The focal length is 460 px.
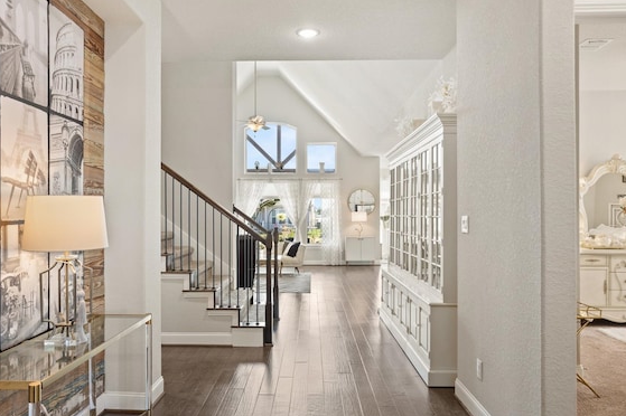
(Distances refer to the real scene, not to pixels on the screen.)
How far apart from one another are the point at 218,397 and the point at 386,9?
10.4ft

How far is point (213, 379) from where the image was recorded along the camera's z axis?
372 cm

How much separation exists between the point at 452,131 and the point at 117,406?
10.4ft

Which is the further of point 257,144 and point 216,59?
point 257,144

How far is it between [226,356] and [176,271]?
105cm

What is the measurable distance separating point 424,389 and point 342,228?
947 cm

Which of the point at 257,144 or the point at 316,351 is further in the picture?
the point at 257,144

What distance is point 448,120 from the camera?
12.0 ft

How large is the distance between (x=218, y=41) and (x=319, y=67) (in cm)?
488

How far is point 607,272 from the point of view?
222 inches

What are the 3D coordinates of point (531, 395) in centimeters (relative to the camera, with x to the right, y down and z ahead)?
(104, 89, 220)

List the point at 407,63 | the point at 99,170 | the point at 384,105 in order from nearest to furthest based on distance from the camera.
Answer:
the point at 99,170 → the point at 407,63 → the point at 384,105

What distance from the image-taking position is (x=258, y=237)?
500cm

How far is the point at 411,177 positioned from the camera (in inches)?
195

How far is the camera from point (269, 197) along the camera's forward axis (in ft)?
42.7

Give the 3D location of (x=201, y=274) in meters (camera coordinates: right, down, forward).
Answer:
(-1.40, 0.84, 5.78)

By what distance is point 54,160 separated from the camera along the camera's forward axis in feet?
8.49

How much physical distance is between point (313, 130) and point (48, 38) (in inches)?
427

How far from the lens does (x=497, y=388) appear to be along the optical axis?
8.59 ft

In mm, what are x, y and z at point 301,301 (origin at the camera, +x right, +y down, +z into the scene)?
(-178, 1478, 7304)

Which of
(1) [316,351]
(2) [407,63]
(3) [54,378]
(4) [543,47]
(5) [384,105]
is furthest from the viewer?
(5) [384,105]

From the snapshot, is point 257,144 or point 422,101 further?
point 257,144

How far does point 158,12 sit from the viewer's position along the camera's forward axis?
3.45m
